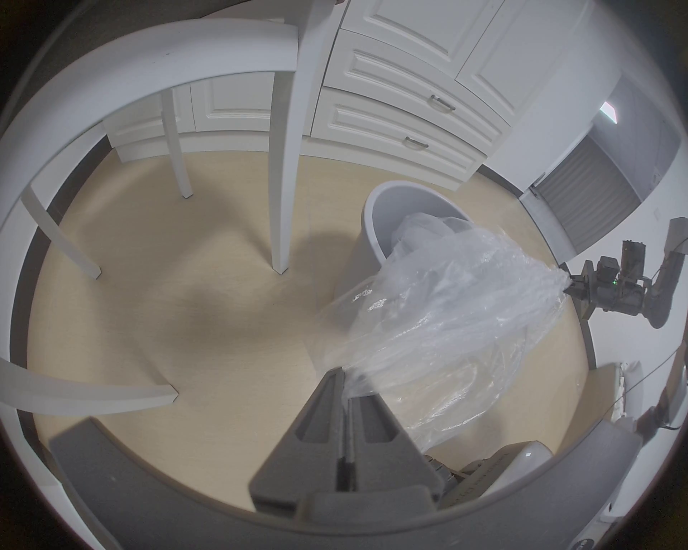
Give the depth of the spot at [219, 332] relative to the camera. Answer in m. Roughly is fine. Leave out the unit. 0.30
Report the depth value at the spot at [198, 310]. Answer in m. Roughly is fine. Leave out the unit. 0.30
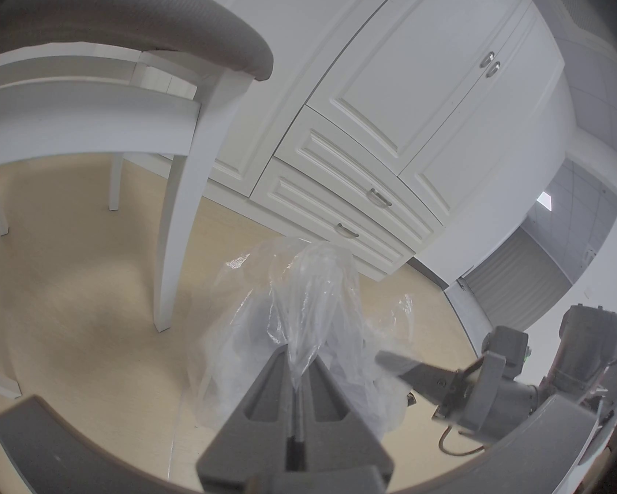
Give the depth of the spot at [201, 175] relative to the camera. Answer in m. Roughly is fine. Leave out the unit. 0.13
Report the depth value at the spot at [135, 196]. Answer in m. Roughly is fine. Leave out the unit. 0.43
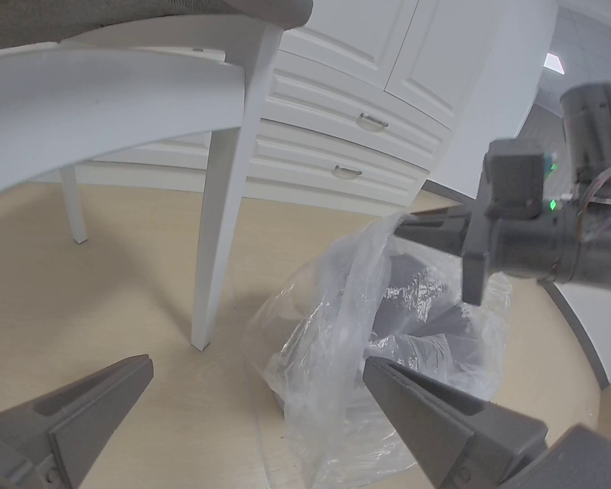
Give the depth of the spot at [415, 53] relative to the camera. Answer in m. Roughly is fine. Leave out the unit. 0.57
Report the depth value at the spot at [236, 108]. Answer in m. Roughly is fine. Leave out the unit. 0.13
